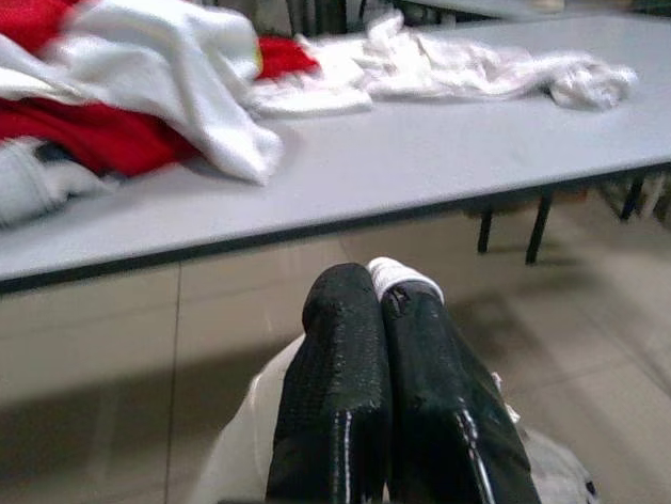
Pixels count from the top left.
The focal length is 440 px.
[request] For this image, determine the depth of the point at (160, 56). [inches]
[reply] 12.8
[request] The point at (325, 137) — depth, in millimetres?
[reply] 452
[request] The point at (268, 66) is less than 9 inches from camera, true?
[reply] no
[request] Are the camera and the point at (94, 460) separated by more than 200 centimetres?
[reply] no
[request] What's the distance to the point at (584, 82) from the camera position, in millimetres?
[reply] 513
